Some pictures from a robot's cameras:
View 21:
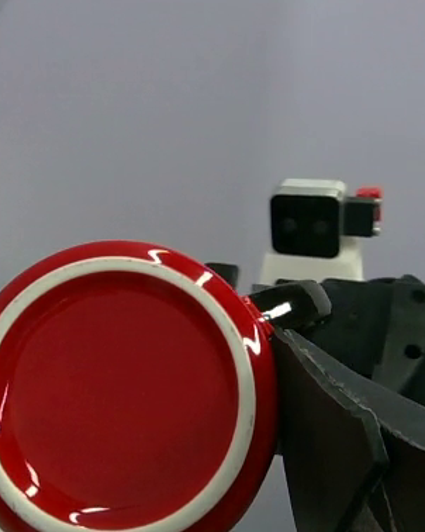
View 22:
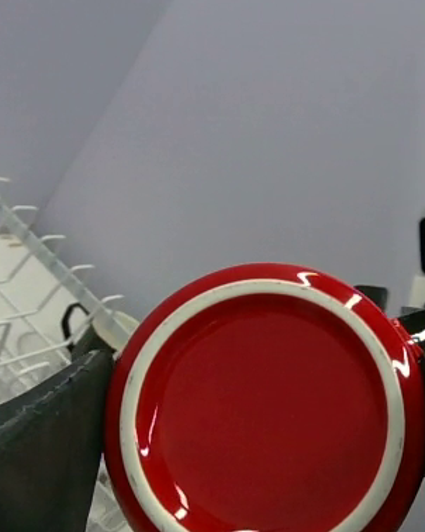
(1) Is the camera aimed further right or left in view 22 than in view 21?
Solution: left
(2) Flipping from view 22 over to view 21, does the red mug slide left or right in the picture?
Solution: left
